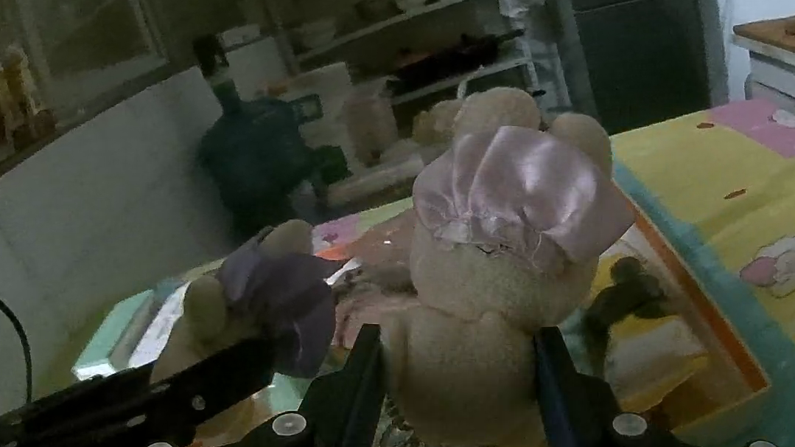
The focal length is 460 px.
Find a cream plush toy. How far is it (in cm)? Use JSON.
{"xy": [520, 209], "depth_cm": 11.7}
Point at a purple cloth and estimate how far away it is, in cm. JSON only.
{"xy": [283, 292], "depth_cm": 15.1}
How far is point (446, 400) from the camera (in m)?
0.104
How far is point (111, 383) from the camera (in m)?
0.137
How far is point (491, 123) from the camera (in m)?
0.131
